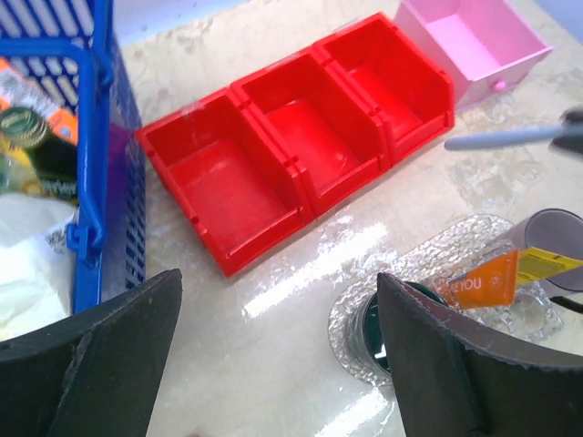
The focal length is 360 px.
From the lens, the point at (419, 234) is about 44.8cm away.
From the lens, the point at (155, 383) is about 11.9cm away.
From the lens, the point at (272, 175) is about 41.9cm away.
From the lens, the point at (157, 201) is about 43.1cm away.
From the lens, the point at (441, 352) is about 8.3cm away.
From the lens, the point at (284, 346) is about 38.5cm away.
